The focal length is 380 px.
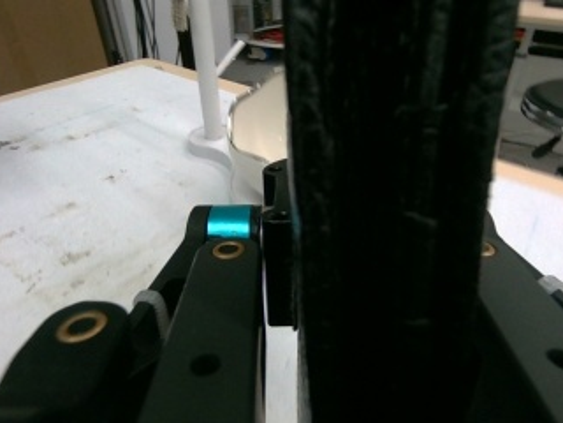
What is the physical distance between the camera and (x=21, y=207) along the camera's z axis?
1.180ft

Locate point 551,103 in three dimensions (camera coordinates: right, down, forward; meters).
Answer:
(0.626, -0.251, 0.849)

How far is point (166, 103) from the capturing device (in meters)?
0.553

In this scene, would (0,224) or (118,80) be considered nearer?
(0,224)

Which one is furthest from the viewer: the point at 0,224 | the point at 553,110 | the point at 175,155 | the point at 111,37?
the point at 111,37

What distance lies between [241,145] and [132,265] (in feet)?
0.408

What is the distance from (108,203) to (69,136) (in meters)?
0.169

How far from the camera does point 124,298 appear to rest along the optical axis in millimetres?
271

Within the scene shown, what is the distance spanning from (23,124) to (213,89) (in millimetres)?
281

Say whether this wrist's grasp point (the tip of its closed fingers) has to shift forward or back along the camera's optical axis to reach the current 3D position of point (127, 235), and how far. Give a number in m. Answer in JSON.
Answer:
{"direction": "forward", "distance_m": 0.213}

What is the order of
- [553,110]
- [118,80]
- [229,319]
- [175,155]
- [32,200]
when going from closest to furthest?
[229,319]
[32,200]
[175,155]
[118,80]
[553,110]

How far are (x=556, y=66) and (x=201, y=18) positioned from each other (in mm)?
1638

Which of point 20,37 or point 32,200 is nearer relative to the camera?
point 32,200

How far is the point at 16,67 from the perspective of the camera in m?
1.672

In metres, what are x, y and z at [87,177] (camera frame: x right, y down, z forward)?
(-0.198, -0.035, 0.400)

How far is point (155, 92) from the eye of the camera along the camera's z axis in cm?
58.7

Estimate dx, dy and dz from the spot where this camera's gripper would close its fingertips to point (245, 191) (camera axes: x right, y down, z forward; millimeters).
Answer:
(-46, -25, 235)

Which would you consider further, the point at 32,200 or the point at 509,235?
the point at 32,200

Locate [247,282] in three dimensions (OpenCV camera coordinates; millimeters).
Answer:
(-6, 13, 70)

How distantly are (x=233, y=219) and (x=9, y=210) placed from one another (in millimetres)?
350

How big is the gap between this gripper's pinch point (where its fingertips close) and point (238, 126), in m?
0.221

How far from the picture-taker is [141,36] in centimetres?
160.7

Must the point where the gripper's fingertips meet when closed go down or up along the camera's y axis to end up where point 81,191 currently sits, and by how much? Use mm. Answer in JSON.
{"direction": "up", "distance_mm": 26}

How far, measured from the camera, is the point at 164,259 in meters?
0.301

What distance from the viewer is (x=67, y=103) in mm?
562

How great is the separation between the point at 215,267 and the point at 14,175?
1.386 ft

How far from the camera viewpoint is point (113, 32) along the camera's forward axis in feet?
6.081
